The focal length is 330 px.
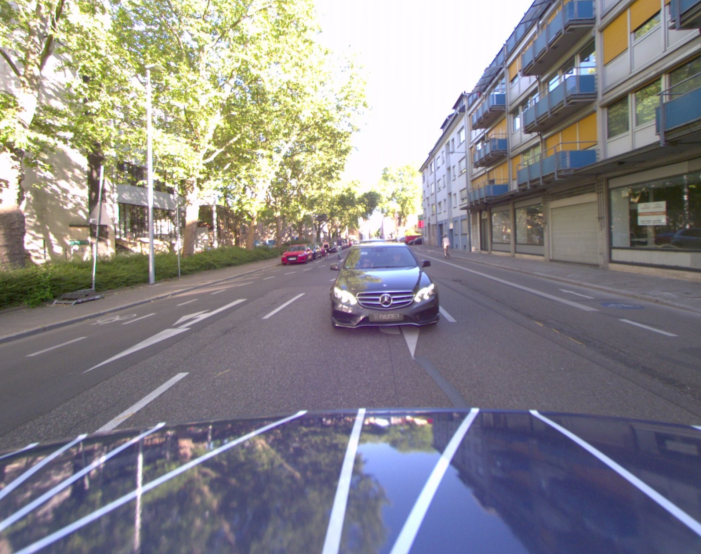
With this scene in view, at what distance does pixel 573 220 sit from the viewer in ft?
45.1

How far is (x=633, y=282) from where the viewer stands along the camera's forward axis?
975 cm

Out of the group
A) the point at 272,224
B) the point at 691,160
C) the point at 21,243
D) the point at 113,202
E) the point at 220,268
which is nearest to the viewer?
the point at 691,160

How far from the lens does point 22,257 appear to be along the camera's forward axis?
31.1 ft

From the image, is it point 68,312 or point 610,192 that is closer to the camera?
point 68,312

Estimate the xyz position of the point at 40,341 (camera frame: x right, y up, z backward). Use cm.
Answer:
(-618, -125, -713)

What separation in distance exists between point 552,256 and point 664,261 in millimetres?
6172

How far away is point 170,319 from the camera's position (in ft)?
27.3

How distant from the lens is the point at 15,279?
29.2ft

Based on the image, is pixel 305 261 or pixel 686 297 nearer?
pixel 686 297

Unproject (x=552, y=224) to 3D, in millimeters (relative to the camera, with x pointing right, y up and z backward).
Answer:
(9734, 2532, -15465)

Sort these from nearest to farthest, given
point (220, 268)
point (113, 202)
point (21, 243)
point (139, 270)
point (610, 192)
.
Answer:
point (21, 243), point (610, 192), point (139, 270), point (220, 268), point (113, 202)

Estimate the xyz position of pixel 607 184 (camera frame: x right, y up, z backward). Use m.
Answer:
(9.35, 3.36, -11.46)

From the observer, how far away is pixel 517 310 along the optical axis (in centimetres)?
757

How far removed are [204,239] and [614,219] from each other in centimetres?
4883

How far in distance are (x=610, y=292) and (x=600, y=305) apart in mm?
1535

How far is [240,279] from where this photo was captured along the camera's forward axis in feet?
54.9

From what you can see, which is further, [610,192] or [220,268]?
[220,268]

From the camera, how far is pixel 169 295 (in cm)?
1189

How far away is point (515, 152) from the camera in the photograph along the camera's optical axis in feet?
61.2

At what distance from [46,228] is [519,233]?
2601 centimetres

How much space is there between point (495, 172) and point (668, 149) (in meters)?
15.4

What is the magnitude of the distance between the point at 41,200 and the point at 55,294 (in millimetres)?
11632
